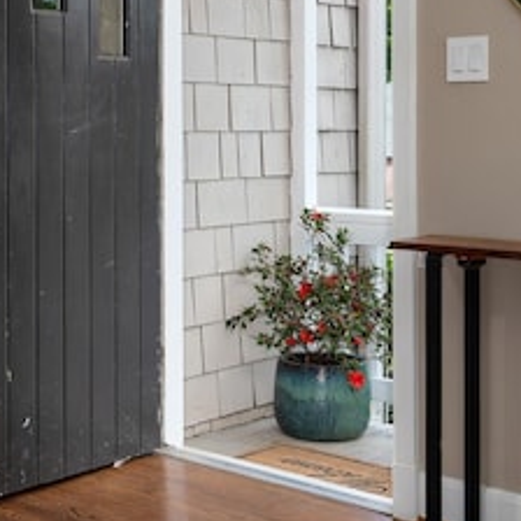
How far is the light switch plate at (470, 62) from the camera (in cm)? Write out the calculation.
Endpoints: (467, 35), (467, 83)
Real span ≈ 12.9 cm
Apparent span = 83 - 35 = 48 px
Focal length ≈ 1160 px
Depth = focal length · real span / apparent span = 1160 · 12.9 / 48 = 311.8 cm
